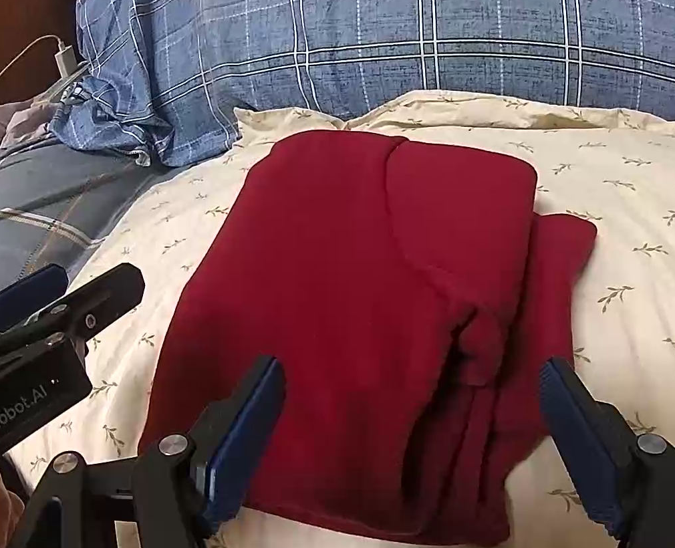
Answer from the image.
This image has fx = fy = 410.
Q1. From where this photo was taken, how far away is the spot at pixel (541, 234)? A rough figure will do.
A1. About 22 centimeters.

Q2. At what distance from the camera does the spot at pixel (591, 228) appear? A rough figure will do.
A2. About 23 centimeters.

Q3. camera to the spot at pixel (311, 148) distance pls
A rough figure will do.
A3. About 28 centimeters.

Q4. How far is it from the spot at pixel (591, 228) over to the spot at pixel (227, 436)? A rough figure will do.
A4. About 24 centimeters.

Q5. Length of the straight line joining the spot at pixel (98, 17) and the spot at pixel (311, 148)? A rough figure will do.
A5. About 55 centimeters.

Q6. Is the spot at pixel (98, 17) farther from the camera than the spot at pixel (227, 436), or is it the other way around?
A6. The spot at pixel (98, 17).

